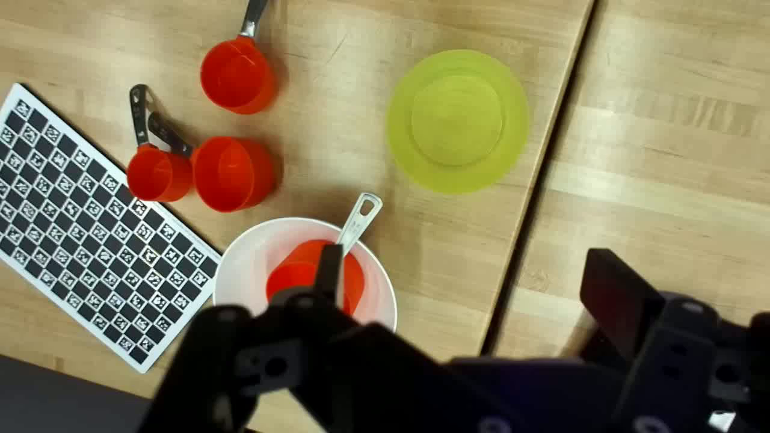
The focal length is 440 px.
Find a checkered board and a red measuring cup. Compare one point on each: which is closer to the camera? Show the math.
Checkered board: pixel (94, 244), depth ~ 51.2 cm
Red measuring cup: pixel (236, 73), depth ~ 42.1 cm
Comparison: 42.1 < 51.2
Answer: red measuring cup
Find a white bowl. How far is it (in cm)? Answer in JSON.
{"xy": [255, 253], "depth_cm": 43.8}
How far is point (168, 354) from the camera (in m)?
0.54
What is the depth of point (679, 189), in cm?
40.2
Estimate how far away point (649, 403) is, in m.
0.07
